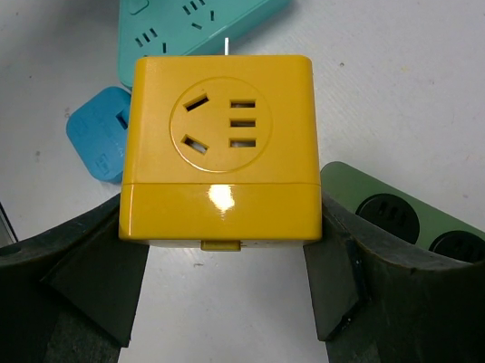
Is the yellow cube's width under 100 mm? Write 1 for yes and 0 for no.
1
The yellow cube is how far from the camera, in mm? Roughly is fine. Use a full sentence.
The z-distance from the camera to the yellow cube is 102 mm.
